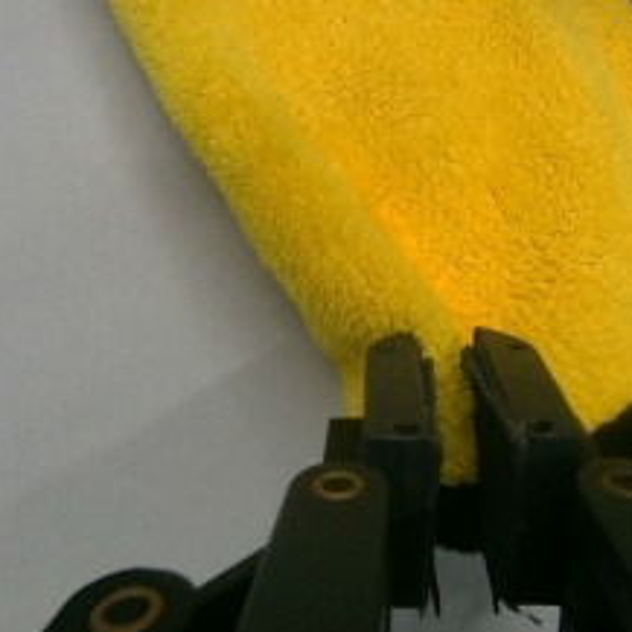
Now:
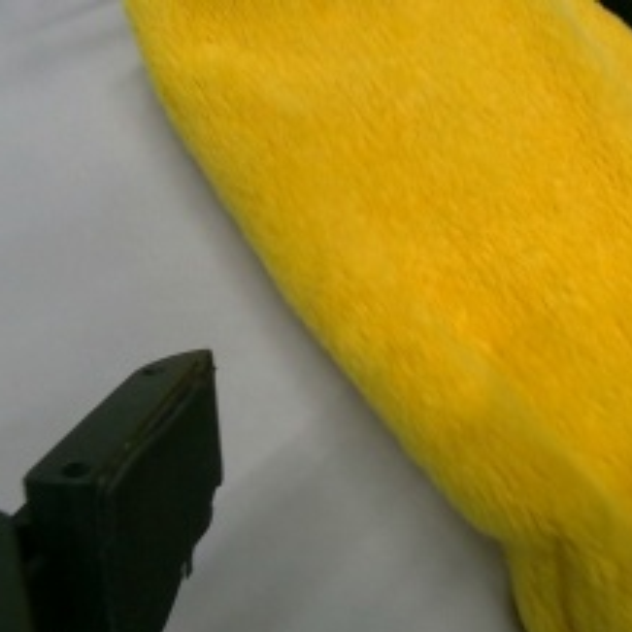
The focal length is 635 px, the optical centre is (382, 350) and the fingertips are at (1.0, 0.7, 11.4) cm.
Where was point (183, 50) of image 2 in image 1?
out of view
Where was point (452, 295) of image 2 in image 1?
[329, 148]
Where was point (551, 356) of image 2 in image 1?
[415, 218]
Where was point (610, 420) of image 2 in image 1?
[461, 283]
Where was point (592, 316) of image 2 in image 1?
[466, 182]
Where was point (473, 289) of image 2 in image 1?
[351, 147]
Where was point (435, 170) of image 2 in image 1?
[336, 35]
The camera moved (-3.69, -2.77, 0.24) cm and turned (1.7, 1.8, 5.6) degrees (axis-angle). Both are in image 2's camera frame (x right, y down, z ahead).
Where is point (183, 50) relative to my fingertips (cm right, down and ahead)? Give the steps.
Match in image 1: out of view, so can't triangulate
Depth ≈ 16.4 cm
Right of the camera = (x - centre x) × depth / focal length = (183 - 382) × 16.4 / 635 = -5.1 cm
Down from the camera = (y - centre y) × depth / focal length = (50 - 350) × 16.4 / 635 = -7.7 cm
Offset = (right, down, depth) - fingertips = (-5.1, -7.7, 16.4) - (1.0, 0.7, 11.4) = (-6.1, -8.4, 5.0) cm
Between the fingers? no
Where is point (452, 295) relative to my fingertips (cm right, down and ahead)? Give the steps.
Match in image 1: (329, 148)
Lens distortion: small
With the camera's turn undone = (329, 148) rotated by (-1.7, -1.8, -5.6) degrees = (291, 175)
Shift in x = 291 - 452 = -161 px
Pixels from centre = 291 - 382 = -91 px
Depth = (focal length × move right - pixels from centre × move ahead) / shift = (635 × (-3.69) - (-91) × 0.24) / (-161) = (-2343.15 - (-21.84)) / (-161) = -2321.31 / (-161) = 14.4 cm
Right of the camera = (x - centre x) × depth / focal length = (452 - 382) × 14.4 / 635 = 1.6 cm
Down from the camera = (y - centre y) × depth / focal length = (295 - 350) × 14.4 / 635 = -1.2 cm
Offset = (right, down, depth) - fingertips = (1.6, -1.2, 14.4) - (1.0, 0.7, 11.4) = (0.6, -1.9, 3.0) cm
Between the fingers? no
